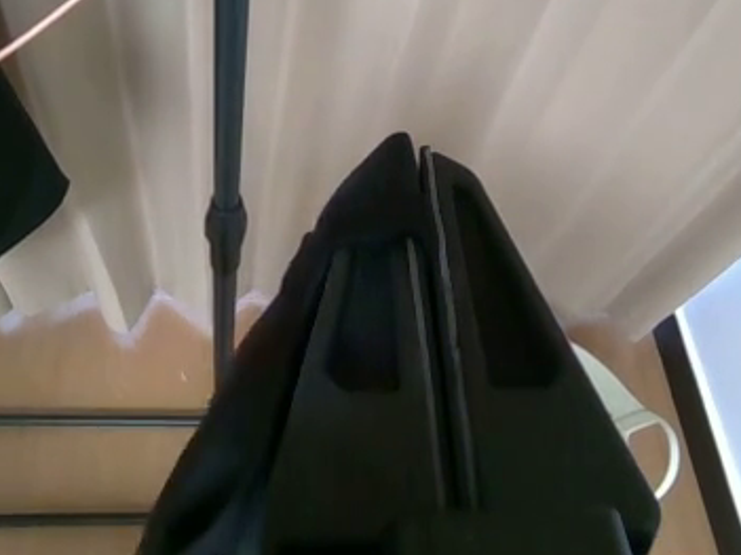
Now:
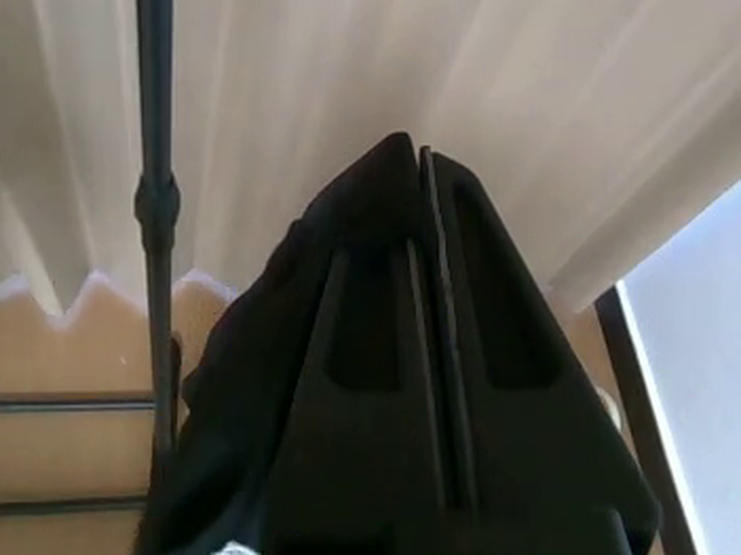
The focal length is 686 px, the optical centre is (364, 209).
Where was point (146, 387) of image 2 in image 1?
[206, 404]
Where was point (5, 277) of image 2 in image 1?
[77, 295]
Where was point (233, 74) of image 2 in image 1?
[294, 103]
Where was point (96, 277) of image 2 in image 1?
[159, 296]
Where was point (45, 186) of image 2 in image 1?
[116, 209]
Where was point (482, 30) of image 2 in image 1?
[535, 59]
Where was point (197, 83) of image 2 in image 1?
[260, 112]
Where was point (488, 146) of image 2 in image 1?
[542, 172]
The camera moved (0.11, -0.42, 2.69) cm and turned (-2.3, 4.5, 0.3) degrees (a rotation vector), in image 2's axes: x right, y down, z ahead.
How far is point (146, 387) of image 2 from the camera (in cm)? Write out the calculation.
In image 1: (206, 404)
Lens distortion: small
With the camera's turn undone = (206, 404) rotated by (2.3, -4.5, -0.3) degrees = (151, 379)
Disparity in y = 379 − 387 = -8 px, too small to triangulate
Depth by eye ≈ 125.5 cm
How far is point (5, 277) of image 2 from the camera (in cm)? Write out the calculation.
In image 1: (77, 295)
Lens distortion: small
With the camera's turn undone = (77, 295) rotated by (2.3, -4.5, -0.3) degrees = (13, 271)
Disparity in x = 13 − 5 = 8 px, too small to triangulate
Depth by eye ≈ 125.4 cm
